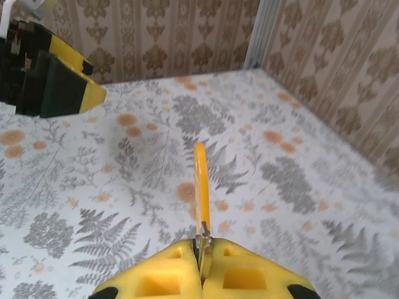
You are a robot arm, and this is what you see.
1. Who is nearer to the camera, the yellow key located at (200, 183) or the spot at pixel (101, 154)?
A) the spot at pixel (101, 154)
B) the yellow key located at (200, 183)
B)
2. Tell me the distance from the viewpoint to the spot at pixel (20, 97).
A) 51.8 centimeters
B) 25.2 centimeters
B)
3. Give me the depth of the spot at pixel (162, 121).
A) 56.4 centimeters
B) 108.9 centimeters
A)
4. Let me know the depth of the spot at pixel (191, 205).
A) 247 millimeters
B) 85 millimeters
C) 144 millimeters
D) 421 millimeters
D)
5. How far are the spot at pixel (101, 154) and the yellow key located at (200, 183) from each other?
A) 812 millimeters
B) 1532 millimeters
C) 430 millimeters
C)
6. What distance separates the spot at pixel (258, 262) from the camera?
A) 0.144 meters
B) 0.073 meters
B)
